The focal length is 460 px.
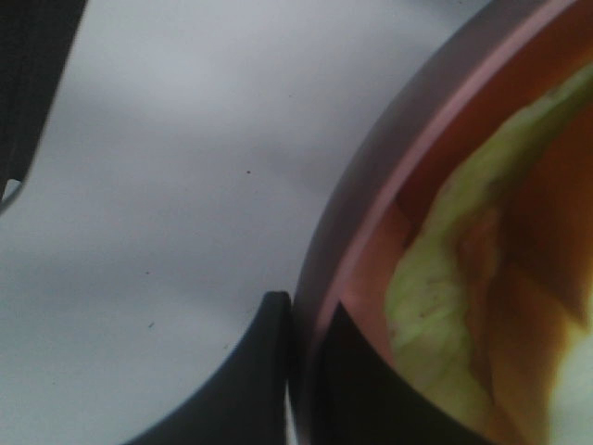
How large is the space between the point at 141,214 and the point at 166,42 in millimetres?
88

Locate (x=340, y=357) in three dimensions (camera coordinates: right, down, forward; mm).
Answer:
(8, 27, 84)

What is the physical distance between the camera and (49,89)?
0.675 ft

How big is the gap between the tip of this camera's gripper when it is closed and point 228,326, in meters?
0.190

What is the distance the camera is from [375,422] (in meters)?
0.064

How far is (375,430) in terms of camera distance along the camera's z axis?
0.203ft

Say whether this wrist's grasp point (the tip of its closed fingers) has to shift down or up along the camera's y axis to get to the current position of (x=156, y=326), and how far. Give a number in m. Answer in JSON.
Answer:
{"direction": "down", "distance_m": 0.041}

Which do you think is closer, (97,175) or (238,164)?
(97,175)

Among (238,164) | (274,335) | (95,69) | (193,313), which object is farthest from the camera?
(193,313)

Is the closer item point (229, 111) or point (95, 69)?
point (95, 69)

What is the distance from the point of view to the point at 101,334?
26.7cm

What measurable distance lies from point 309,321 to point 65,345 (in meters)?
0.220

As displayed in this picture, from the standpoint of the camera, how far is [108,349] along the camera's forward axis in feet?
0.896

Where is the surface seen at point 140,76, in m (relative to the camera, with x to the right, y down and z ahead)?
(-0.073, -0.060, 0.217)

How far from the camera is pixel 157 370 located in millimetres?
293

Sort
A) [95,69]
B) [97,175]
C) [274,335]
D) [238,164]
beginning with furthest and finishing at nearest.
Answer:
[238,164]
[97,175]
[95,69]
[274,335]

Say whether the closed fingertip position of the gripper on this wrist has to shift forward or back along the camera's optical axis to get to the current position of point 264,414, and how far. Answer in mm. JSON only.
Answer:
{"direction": "back", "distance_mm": 54}

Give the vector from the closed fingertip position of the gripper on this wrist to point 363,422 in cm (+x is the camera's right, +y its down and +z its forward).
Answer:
(0.9, -0.2, -5.6)

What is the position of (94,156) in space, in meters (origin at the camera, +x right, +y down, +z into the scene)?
(-0.097, -0.024, 0.224)

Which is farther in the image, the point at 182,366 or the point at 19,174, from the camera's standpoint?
the point at 182,366

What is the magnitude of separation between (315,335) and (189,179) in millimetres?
170

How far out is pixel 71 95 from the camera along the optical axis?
0.688ft

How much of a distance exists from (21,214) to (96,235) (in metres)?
0.035

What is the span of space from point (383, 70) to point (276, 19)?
0.228ft

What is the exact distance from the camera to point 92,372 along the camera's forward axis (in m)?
0.275

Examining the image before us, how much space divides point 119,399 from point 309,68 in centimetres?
23.0

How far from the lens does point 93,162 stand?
0.738 ft
